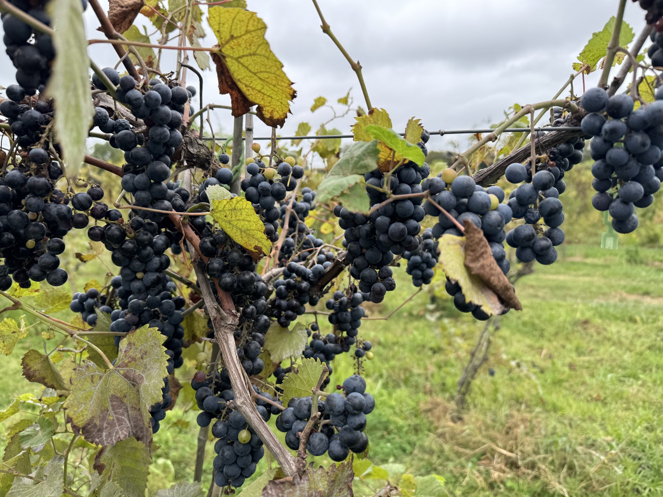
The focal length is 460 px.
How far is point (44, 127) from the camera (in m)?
0.348
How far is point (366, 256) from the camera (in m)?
0.390
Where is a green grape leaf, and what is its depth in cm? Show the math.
Position in the image: (119, 391)
Endpoints: (85, 437), (160, 332)
Span in pixels = sqrt((160 - 85)^2 + (437 - 332)^2) = 129 px
True span: about 10.6 cm
Depth = focal length * true span / span in pixels = 460 * 10.6 / 129 = 37.8 cm
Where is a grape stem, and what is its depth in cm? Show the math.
Position in the image: (235, 369)
Endpoints: (195, 262), (287, 474)
Span in pixels = sqrt((287 - 195)^2 + (474 - 262)^2) = 231 px
True span: about 18.7 cm
Depth = focal length * true span / span in pixels = 460 * 18.7 / 231 = 37.2 cm
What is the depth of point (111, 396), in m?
0.382
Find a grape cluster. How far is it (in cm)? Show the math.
Position in the image: (231, 427)
Endpoints: (216, 372), (242, 483)
Span in pixels = sqrt((242 - 216)^2 + (483 - 372)^2) = 114 px
True span: about 10.4 cm
Depth = focal length * true span / span in pixels = 460 * 10.4 / 114 = 42.0 cm
